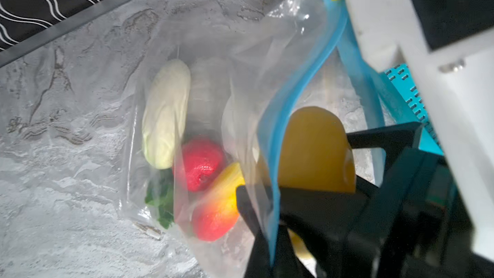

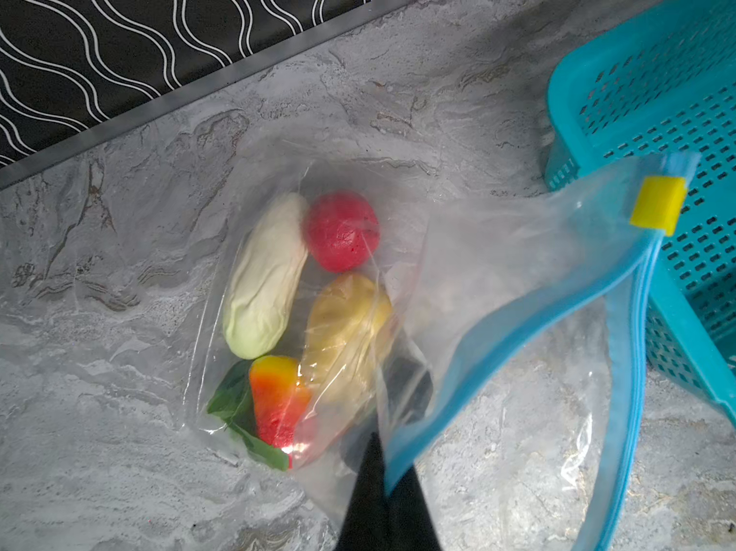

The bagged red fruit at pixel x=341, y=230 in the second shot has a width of 0.06 m.
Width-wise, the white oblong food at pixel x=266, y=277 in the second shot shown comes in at 0.05 m.
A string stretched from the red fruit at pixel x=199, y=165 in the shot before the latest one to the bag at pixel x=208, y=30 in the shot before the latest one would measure 0.18 m.
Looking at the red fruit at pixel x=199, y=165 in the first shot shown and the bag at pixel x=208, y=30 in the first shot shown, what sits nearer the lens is the red fruit.
